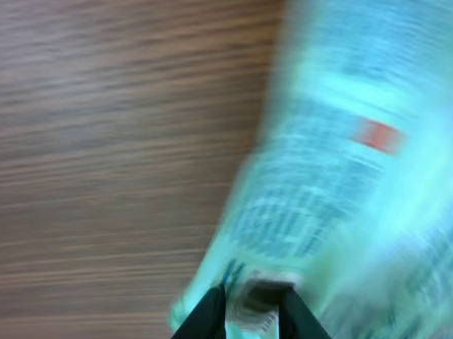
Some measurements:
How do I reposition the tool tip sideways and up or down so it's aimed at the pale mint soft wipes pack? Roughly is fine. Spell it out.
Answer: two inches to the right and one inch up
